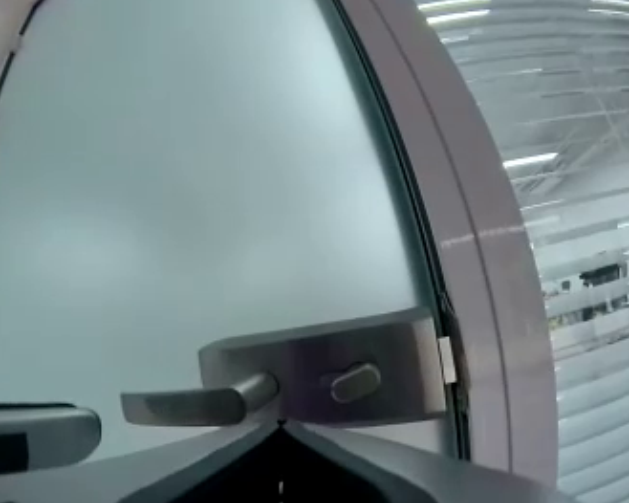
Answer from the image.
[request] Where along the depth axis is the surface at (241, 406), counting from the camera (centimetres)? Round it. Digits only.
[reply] 14
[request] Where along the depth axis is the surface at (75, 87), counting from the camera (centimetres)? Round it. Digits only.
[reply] 35
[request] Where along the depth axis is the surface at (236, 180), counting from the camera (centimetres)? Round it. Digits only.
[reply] 24
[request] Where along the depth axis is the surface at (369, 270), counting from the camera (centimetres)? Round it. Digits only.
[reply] 20
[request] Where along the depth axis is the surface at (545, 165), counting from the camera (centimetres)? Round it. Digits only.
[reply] 17
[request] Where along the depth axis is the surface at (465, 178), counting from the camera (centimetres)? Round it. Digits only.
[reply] 17
